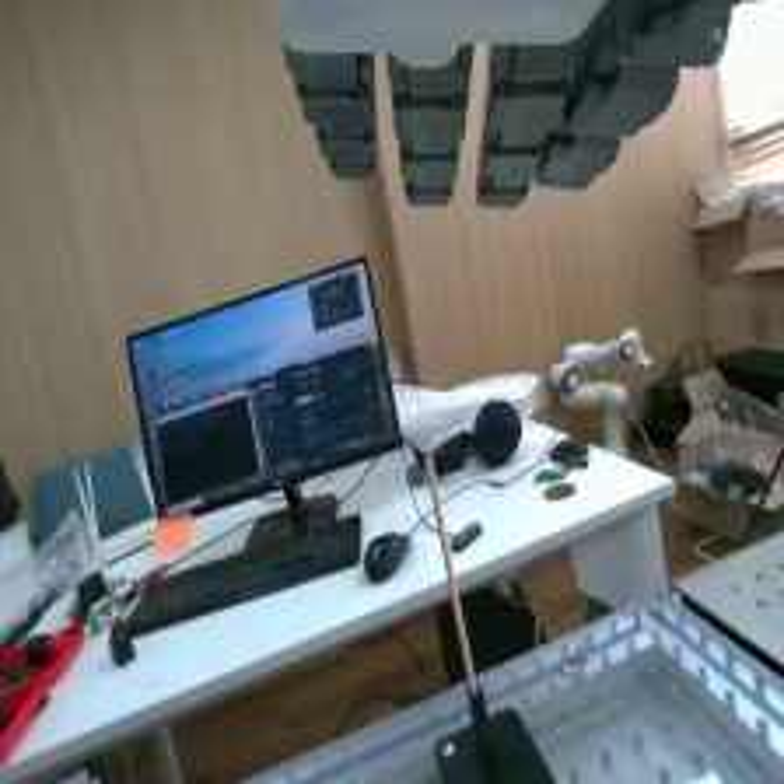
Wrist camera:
If a scanner bar swept this photo starting at its right side, which would it pass over sooner, the mouse at (386, 558) or the lit monitor at (267, 386)?
Answer:
the mouse
From the camera's spot, on which side of the lit monitor at (267, 386) should I tell someone to look for the mouse at (386, 558), right or left?
Answer:
right
Which direction, right or left, would a camera pan that heads toward the black keyboard at (243, 575)?
Answer:
left
Printing this photo line by line beginning at the top, would the mouse at (386, 558) start printing earlier than the lit monitor at (267, 386)?
Answer:
no
